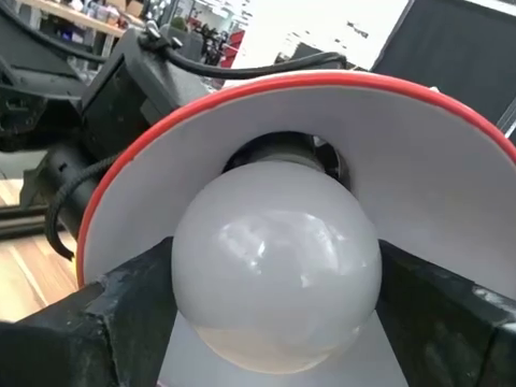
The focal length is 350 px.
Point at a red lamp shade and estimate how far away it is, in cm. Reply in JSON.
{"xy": [454, 171], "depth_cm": 10.3}
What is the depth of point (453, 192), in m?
0.108
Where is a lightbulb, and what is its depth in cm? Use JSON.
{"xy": [273, 272], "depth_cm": 8.2}
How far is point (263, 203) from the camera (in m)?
0.088
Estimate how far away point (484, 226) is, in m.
0.107
